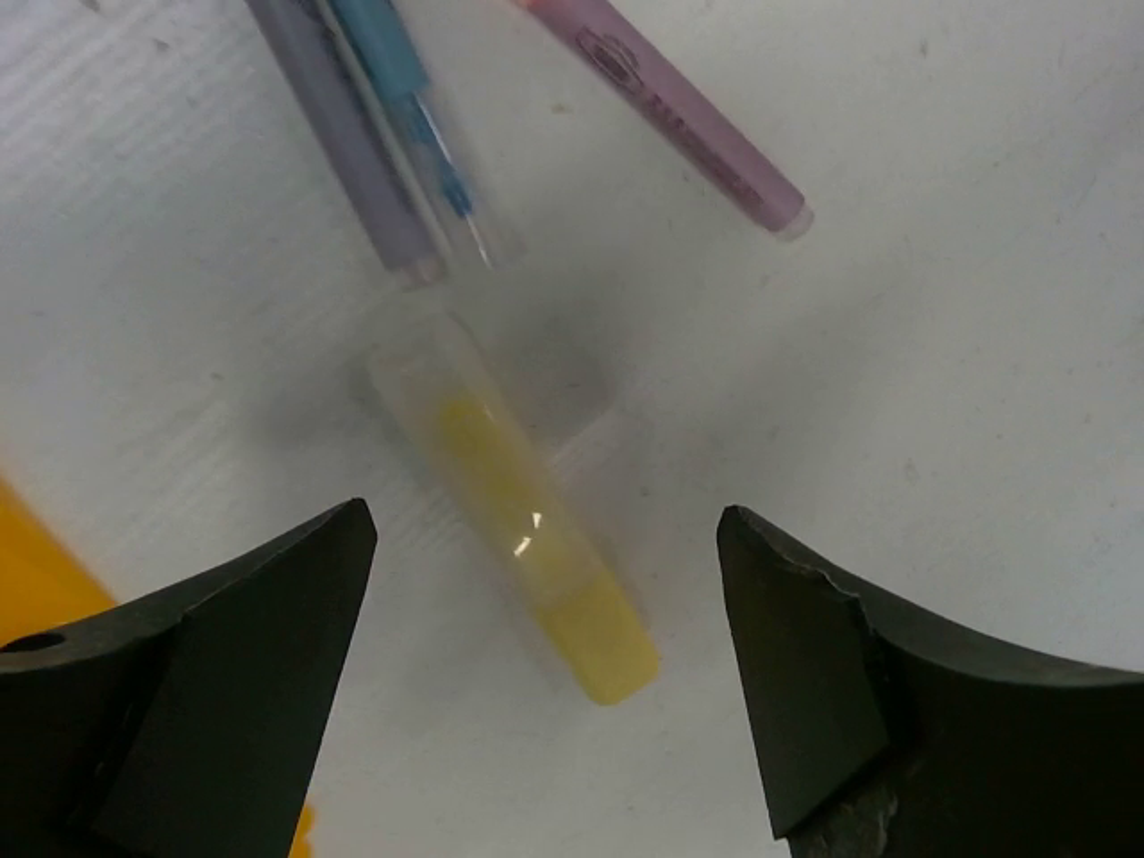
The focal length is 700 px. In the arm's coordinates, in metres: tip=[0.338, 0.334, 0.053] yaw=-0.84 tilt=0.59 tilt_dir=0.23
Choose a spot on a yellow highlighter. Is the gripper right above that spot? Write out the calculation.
Yellow highlighter: at (519, 537)
Spot straight below the gripper: (515, 472)
Gap right in the picture ≈ 0.000 m
Gap up in the picture ≈ -0.018 m
Picture right, in the arm's axes = (cos(yaw), sin(yaw)) = (cos(-0.84), sin(-0.84)) = (0.667, -0.745)
Picture up, in the arm's axes = (-sin(yaw), cos(yaw)) = (0.745, 0.667)
Move = gap right * picture right + gap up * picture up = 0.000 * (0.667, -0.745) + (-0.018) * (0.745, 0.667) = (-0.013, -0.012) m
New position = tip + move = (0.338, 0.334) + (-0.013, -0.012) = (0.325, 0.322) m
Length of the move = sqrt((-0.013)^2 + (-0.012)^2) = 0.018 m
Lined up (within 0.02 m)? 0.018 < 0.02, so yes
